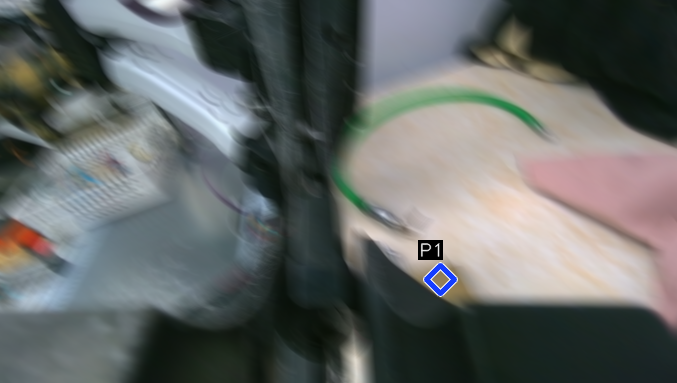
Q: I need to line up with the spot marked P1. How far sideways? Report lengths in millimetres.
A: 111 millimeters to the right
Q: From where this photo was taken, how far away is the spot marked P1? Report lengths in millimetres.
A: approx. 363 millimeters
